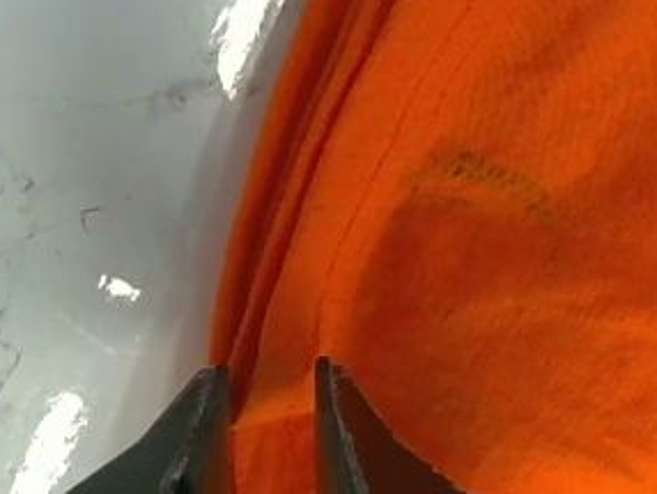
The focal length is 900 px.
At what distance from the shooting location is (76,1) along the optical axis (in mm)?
123

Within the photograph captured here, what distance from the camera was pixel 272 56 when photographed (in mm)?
136

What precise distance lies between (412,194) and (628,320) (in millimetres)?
43

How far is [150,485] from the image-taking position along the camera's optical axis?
0.092 metres

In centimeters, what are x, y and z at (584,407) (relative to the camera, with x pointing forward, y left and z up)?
(15.7, -4.4, -2.8)

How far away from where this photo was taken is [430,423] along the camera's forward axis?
0.512 ft

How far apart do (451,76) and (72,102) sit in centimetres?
5.7

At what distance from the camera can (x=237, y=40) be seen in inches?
5.24

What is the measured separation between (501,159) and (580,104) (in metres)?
0.015

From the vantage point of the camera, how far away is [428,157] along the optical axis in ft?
0.480

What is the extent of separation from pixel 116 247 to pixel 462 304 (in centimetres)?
5.8

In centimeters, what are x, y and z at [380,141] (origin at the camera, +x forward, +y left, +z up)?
(14.2, -0.8, 1.6)

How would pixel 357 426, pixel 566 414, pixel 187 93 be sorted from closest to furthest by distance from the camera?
1. pixel 357 426
2. pixel 187 93
3. pixel 566 414

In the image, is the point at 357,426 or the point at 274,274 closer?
the point at 357,426

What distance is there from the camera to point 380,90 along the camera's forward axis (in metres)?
0.137

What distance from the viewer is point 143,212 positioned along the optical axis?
144 millimetres

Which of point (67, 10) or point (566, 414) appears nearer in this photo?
point (67, 10)

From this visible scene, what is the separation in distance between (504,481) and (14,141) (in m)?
0.099

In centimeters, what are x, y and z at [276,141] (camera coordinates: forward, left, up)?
(13.9, 0.8, 1.6)

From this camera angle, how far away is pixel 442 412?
0.155m

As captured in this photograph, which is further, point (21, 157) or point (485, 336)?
point (485, 336)

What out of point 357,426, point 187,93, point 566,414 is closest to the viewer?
point 357,426

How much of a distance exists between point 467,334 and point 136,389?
0.198 feet
